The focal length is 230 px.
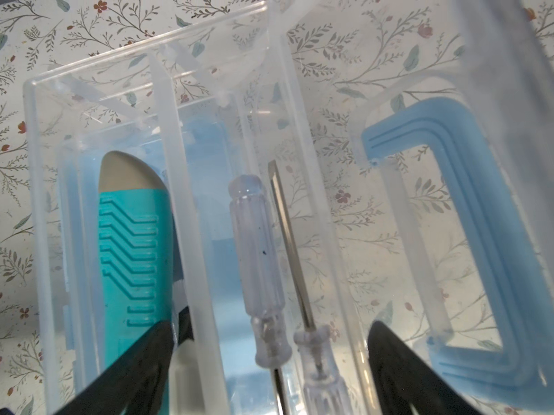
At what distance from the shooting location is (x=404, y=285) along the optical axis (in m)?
0.234

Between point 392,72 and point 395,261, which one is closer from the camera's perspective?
point 395,261

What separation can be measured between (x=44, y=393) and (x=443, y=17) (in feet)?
1.921

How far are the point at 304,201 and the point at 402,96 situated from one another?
0.153 meters

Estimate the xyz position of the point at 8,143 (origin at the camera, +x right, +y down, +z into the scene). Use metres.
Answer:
(-0.345, -0.078, 0.285)

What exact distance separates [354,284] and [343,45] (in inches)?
9.86

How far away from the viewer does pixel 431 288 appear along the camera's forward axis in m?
0.232

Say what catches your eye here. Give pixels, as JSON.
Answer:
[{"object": "knife", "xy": [132, 251]}, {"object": "blue handle", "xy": [488, 251]}]

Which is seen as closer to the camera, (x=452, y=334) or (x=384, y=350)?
(x=384, y=350)

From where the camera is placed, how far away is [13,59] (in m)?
0.299

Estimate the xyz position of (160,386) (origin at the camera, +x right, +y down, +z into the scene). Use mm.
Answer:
(-42, 60, 83)

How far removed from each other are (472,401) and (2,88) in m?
0.630

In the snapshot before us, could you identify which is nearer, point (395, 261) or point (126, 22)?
point (395, 261)

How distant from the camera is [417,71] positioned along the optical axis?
259 mm

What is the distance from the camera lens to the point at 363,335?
0.230 metres

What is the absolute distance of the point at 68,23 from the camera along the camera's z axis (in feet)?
0.984

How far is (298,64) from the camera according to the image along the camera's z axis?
0.271m

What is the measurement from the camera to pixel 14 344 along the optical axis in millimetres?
253
